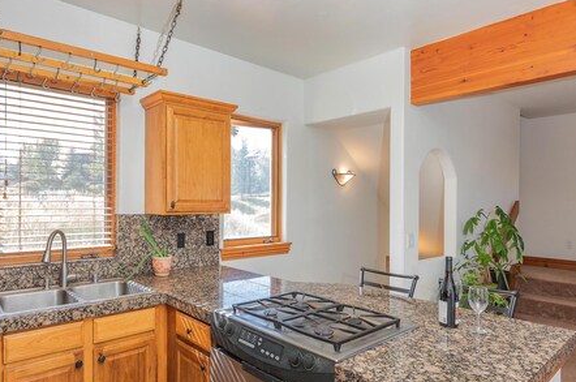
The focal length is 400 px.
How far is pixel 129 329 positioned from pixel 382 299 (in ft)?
4.57

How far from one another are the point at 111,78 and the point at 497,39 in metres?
2.61

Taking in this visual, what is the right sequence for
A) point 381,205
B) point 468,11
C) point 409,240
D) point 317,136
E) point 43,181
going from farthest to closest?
point 381,205
point 317,136
point 409,240
point 468,11
point 43,181

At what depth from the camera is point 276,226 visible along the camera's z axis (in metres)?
3.82

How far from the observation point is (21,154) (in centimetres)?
225

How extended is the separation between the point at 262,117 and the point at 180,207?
1.38 meters

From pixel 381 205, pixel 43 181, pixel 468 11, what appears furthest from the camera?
pixel 381 205

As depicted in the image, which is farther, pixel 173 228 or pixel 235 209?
pixel 235 209

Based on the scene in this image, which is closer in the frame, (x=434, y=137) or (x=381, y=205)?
(x=434, y=137)

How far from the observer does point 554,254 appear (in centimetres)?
614

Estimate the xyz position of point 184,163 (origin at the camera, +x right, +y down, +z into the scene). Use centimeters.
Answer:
(-72, -19, 265)

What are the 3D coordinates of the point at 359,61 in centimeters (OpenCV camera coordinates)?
(60, -112, 359)

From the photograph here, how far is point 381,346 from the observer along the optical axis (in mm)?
1481

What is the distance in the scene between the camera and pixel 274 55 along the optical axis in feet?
11.1

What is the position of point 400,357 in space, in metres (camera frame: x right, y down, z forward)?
(0.38, 0.57, 1.38)

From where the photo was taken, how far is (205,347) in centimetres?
192

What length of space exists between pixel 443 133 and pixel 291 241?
1.75 m

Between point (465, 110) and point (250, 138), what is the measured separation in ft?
7.45

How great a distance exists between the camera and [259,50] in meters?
3.26

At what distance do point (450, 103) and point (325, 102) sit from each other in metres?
1.21

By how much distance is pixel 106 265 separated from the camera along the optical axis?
2508 millimetres

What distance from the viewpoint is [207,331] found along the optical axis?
1.91m

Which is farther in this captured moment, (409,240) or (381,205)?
(381,205)
